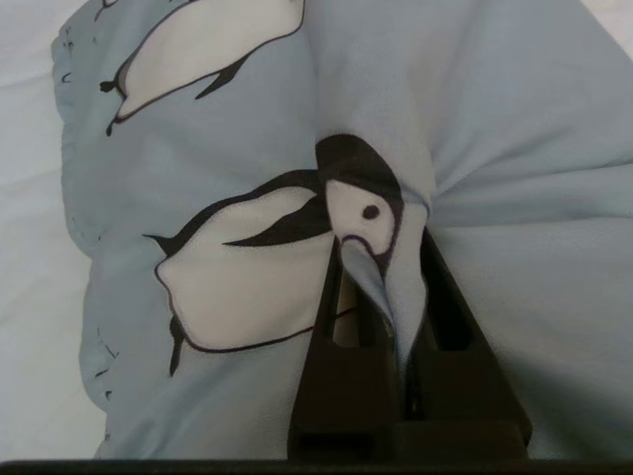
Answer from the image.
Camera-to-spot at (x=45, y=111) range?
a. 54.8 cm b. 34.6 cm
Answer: b
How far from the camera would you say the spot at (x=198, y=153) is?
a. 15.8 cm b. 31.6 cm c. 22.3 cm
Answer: a
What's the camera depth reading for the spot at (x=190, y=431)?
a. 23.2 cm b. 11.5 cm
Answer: b
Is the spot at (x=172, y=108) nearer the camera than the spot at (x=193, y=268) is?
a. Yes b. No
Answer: b
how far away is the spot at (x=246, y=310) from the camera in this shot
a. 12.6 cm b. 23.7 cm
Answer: a
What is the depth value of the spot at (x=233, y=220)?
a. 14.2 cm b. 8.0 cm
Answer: a
